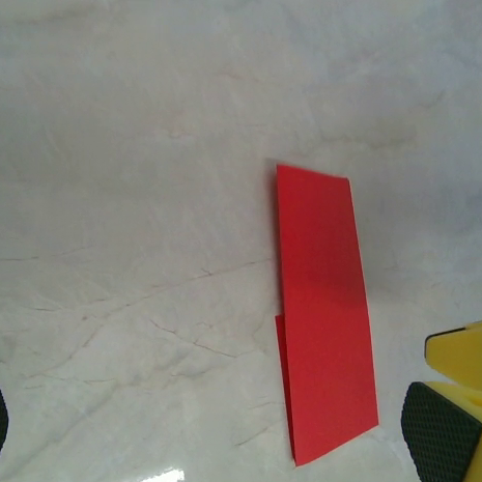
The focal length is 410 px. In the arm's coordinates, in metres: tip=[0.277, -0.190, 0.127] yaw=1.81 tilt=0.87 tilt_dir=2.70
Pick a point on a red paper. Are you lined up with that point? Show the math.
Red paper: at (331, 393)
Going straight down, the gripper lands at: (52, 366)
Offset right in the image ~ 0.192 m
Offset up in the image ~ -0.029 m
Image right, in the arm's axes = (cos(yaw), sin(yaw)) = (cos(1.81), sin(1.81)) = (-0.237, 0.972)
Image up, in the arm's axes = (-sin(yaw), cos(yaw)) = (-0.972, -0.237)
Move = offset right * image right + offset up * image up = 0.192 * (-0.237, 0.972) + (-0.029) * (-0.972, -0.237) = (-0.017, 0.193) m
Target = tip + move = (0.277, -0.190) + (-0.017, 0.193) = (0.260, 0.003) m
Distance to move = sqrt((-0.017)**2 + 0.193**2) = 0.194 m
Lined up (within 0.02 m)? 0.194 >= 0.02, so no
